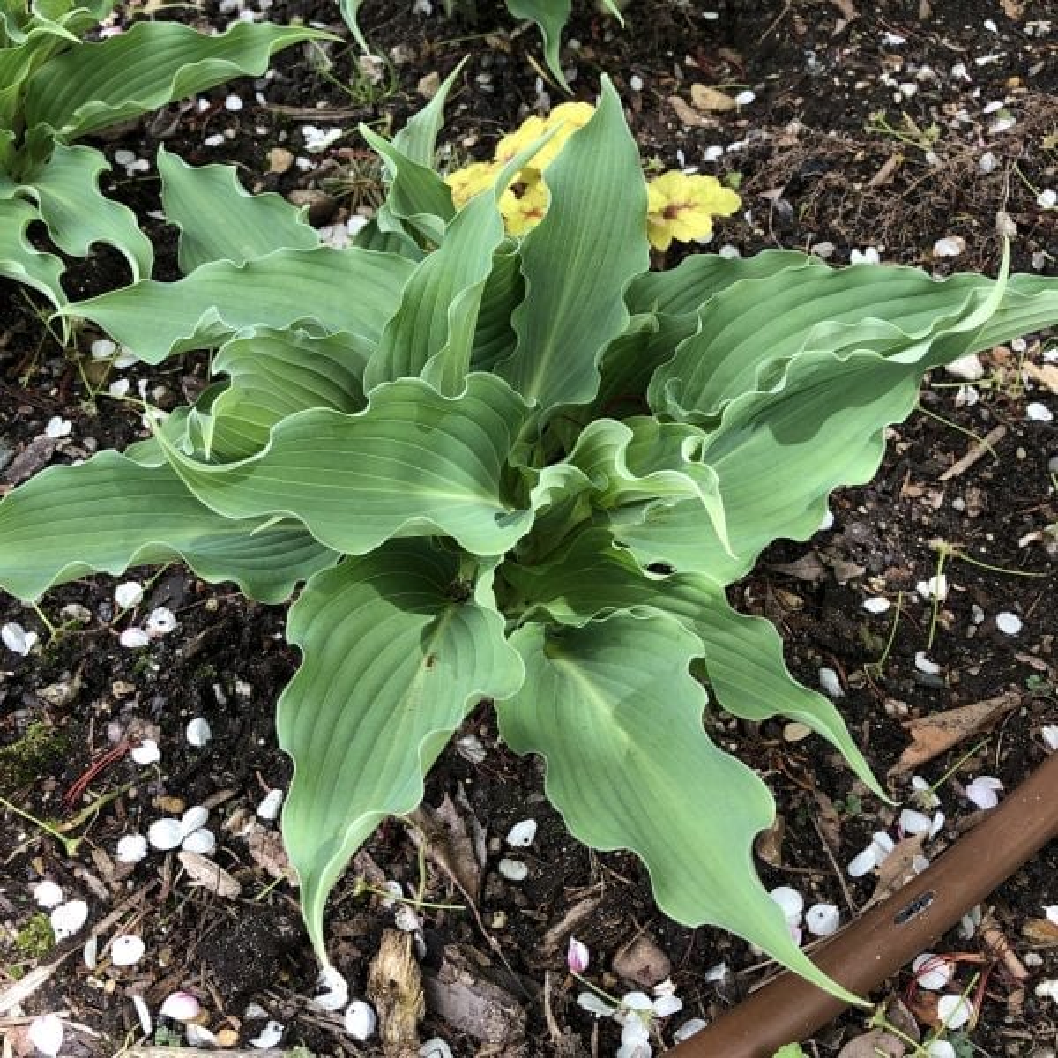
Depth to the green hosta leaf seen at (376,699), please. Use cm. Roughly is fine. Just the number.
50
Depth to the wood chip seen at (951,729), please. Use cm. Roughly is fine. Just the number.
61
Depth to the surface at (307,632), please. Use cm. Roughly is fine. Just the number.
50
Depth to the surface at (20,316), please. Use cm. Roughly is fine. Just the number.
68
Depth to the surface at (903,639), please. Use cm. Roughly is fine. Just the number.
63
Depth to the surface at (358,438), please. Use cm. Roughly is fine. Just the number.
49
